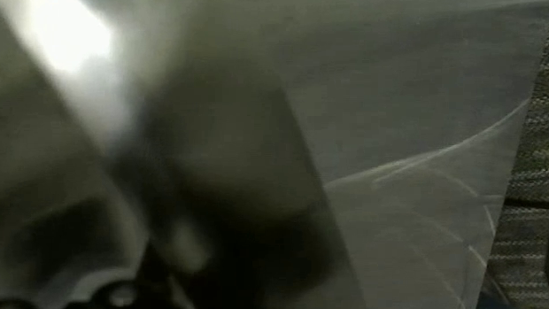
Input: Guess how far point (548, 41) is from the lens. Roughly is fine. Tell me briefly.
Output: Around 35 in.
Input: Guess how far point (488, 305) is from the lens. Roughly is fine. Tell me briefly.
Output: Around 28 in.
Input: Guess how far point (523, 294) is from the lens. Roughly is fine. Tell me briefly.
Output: Around 49 in.
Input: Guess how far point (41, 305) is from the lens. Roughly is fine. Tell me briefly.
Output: Around 5 in.
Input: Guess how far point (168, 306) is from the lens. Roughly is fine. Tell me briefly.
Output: Around 4 in.
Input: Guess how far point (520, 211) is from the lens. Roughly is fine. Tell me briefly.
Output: Around 43 in.
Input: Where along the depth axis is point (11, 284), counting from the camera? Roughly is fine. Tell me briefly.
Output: 5 in or so.
